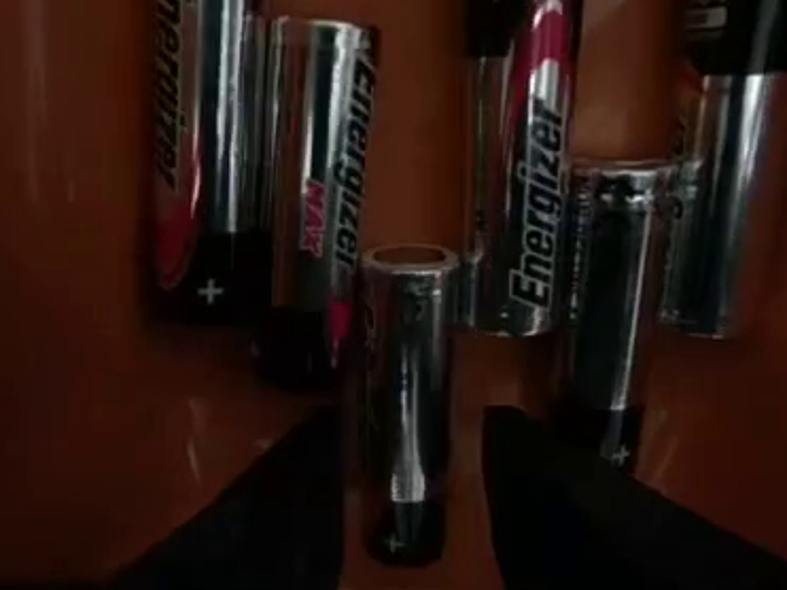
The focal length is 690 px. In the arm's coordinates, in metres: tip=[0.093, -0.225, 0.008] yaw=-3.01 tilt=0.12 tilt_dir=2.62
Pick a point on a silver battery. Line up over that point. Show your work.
Silver battery: at (404, 404)
Going straight down, the gripper lands at: (407, 438)
Error right in the image ≈ -0.002 m
Error up in the image ≈ 0.010 m
Image right, in the arm's axes = (cos(yaw), sin(yaw)) = (cos(-3.01), sin(-3.01)) = (-0.991, -0.131)
Image up, in the arm's axes = (-sin(yaw), cos(yaw)) = (0.131, -0.991)
Move = error right × image right + error up × image up = -0.002 × (-0.991, -0.131) + 0.010 × (0.131, -0.991) = (0.003, -0.010) m
Target = tip + move = (0.093, -0.225) + (0.003, -0.010) = (0.096, -0.235) m
Length of the move = √(0.003² + (-0.010)²) = 0.010 m
Already lined up (within 0.02 m)? 0.010 < 0.02, so yes
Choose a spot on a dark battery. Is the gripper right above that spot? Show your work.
Dark battery: at (208, 268)
Going straight down, the gripper lands at: (407, 438)
Error right in the image ≈ -0.029 m
Error up in the image ≈ 0.030 m
Image right, in the arm's axes = (cos(yaw), sin(yaw)) = (cos(-3.01), sin(-3.01)) = (-0.991, -0.131)
Image up, in the arm's axes = (-sin(yaw), cos(yaw)) = (0.131, -0.991)
Move = error right × image right + error up × image up = -0.029 × (-0.991, -0.131) + 0.030 × (0.131, -0.991) = (0.033, -0.026) m
Target = tip + move = (0.093, -0.225) + (0.033, -0.026) = (0.126, -0.251) m
Length of the move = √(0.033² + (-0.026)²) = 0.042 m
Lined up (within 0.02 m)? 0.042 ≥ 0.02, so no
